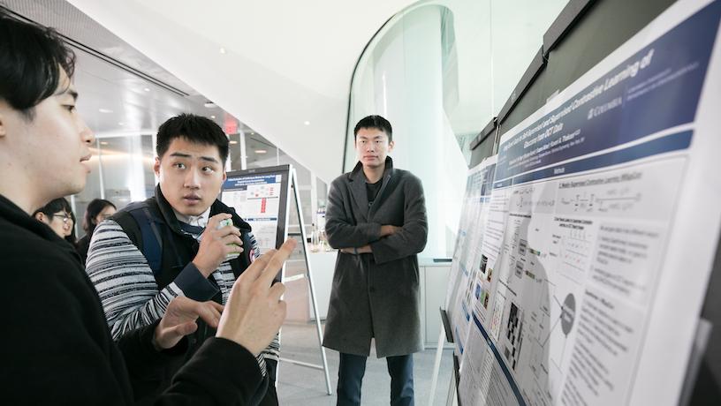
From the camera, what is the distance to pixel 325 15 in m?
3.81

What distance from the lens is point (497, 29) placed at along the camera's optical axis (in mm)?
2520

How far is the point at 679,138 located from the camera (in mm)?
280

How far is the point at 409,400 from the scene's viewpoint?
1.86 m

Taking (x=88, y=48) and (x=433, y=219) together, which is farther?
(x=88, y=48)

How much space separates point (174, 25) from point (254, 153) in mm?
6401

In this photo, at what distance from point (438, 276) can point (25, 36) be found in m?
3.12

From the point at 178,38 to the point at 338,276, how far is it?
401 cm

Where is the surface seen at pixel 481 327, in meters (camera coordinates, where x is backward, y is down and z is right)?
(-0.83, 0.29, 0.28)

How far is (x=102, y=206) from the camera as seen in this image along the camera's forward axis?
3156mm

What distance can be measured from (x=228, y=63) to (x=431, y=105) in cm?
290

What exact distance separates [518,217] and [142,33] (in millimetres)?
5101

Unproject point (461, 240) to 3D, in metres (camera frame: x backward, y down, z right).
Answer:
(-1.56, 0.16, 0.44)

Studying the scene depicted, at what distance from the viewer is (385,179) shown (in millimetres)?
2014

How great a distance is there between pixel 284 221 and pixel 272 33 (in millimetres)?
2797

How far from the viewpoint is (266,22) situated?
407cm

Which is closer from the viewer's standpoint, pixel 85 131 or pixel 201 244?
pixel 85 131

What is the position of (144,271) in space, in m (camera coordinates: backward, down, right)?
(-1.09, 0.21, -0.65)

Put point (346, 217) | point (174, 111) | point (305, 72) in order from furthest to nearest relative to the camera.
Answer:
1. point (174, 111)
2. point (305, 72)
3. point (346, 217)

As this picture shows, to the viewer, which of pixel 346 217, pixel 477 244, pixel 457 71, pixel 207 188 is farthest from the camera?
pixel 457 71

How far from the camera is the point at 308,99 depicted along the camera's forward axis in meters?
5.53

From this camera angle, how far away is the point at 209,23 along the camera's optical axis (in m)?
4.16

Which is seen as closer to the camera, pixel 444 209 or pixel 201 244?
pixel 201 244
